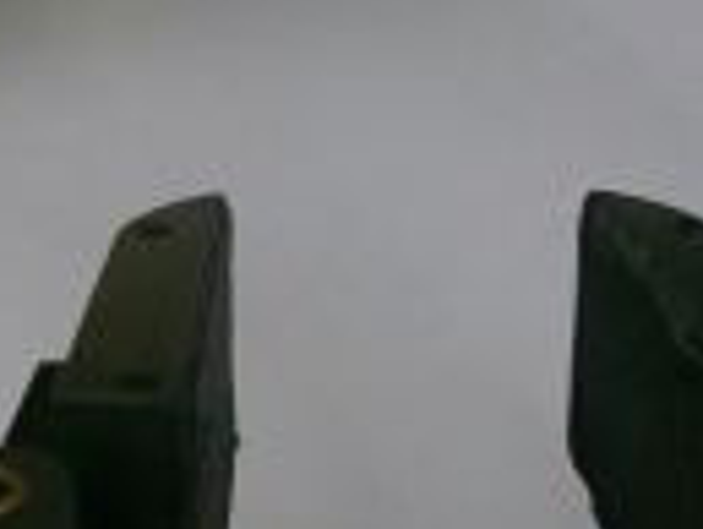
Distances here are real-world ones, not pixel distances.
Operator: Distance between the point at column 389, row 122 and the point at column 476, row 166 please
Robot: 23 mm.
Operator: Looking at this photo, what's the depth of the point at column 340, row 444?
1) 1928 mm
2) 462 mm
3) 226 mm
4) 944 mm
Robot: 3
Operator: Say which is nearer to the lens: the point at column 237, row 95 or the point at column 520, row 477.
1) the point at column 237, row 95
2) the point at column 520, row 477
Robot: 2
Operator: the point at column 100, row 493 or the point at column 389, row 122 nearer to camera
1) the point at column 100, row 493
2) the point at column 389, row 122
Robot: 1
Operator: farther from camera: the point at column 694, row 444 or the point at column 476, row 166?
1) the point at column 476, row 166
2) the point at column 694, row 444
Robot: 1
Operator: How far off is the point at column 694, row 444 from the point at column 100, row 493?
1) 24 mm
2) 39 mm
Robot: 2
